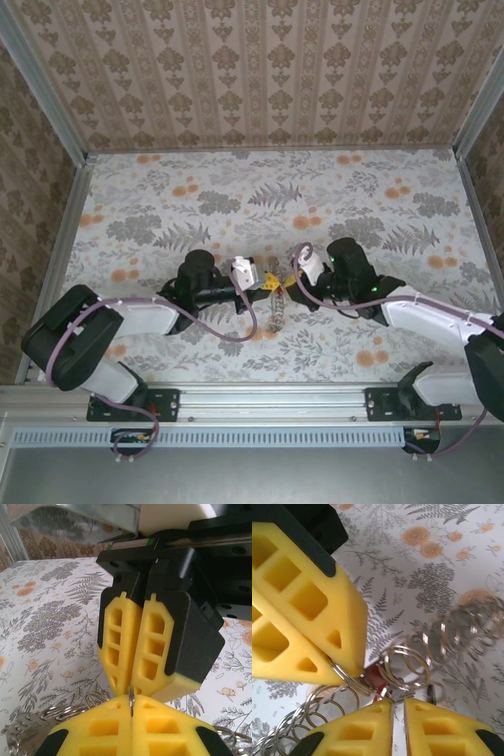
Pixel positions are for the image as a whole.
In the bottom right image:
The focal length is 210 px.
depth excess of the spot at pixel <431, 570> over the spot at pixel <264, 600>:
7.4in
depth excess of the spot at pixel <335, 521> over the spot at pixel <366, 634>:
1.2in
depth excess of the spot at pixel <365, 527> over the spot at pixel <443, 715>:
10.7in
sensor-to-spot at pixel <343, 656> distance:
2.8in
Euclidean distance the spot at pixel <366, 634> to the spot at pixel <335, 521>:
2.9in
